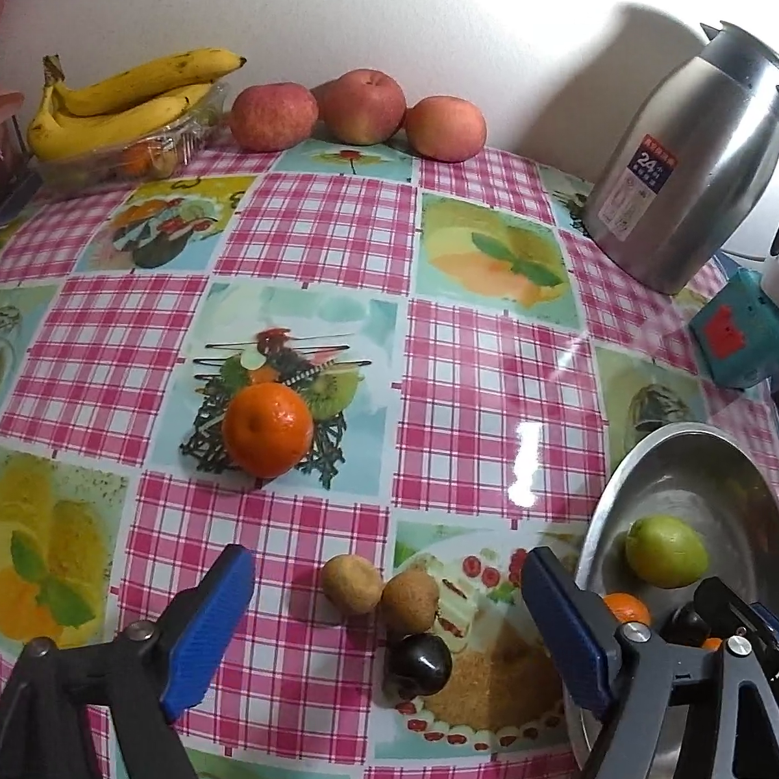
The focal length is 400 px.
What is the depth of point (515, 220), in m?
0.273
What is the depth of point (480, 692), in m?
0.152
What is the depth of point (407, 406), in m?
0.198
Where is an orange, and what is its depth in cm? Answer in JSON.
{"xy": [268, 426], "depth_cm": 15.2}
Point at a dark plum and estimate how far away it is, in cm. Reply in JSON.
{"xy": [422, 661], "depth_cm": 13.8}
